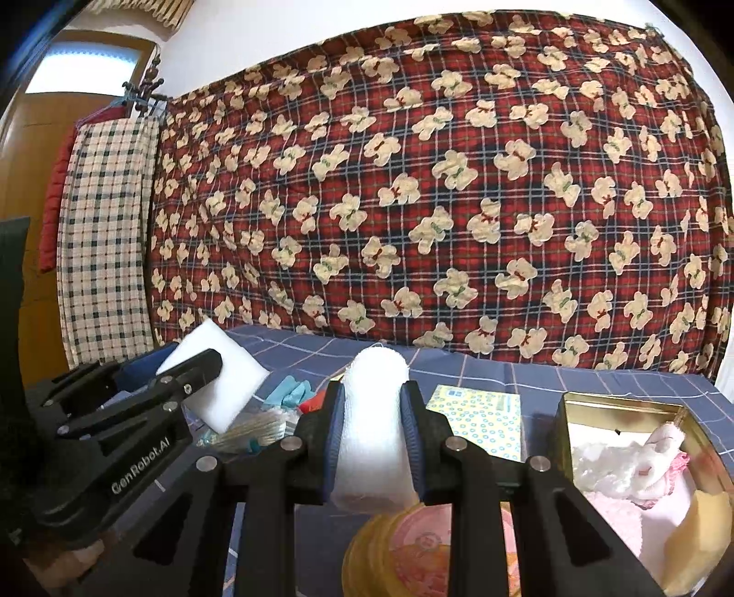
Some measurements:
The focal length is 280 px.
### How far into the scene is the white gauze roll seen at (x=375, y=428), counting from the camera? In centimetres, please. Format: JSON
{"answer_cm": 10.3}

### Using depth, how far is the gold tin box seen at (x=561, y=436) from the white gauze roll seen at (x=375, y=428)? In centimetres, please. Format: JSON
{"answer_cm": 20.4}

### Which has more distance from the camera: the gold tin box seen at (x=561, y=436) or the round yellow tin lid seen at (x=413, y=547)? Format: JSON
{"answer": "gold tin box"}

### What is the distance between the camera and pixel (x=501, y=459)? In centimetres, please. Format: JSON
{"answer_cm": 7.0}

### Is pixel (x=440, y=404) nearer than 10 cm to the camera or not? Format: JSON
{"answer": false}

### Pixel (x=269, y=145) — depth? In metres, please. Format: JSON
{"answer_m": 0.535}

